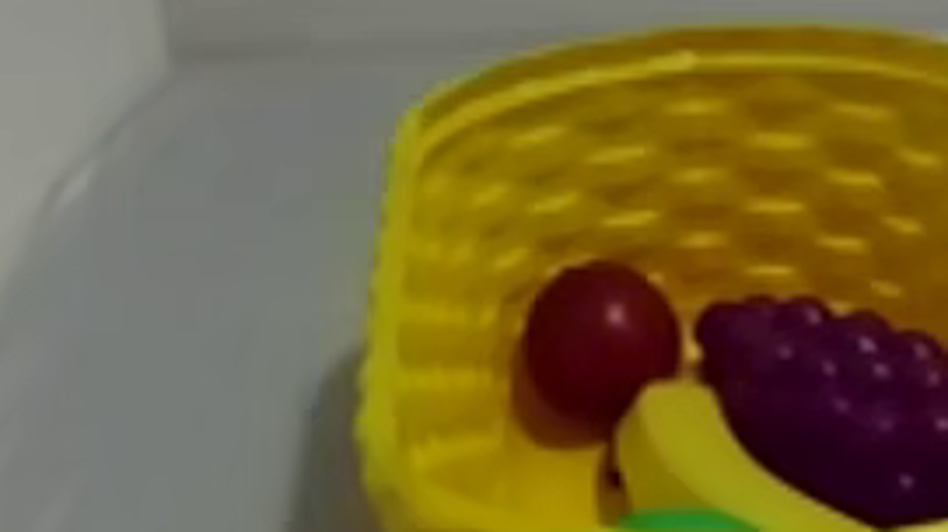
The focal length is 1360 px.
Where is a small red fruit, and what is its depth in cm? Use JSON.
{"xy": [599, 337], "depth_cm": 41.5}
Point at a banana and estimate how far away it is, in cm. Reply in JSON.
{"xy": [704, 463], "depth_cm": 36.3}
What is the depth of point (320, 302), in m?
0.525
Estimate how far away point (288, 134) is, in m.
0.648
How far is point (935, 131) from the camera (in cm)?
41.4
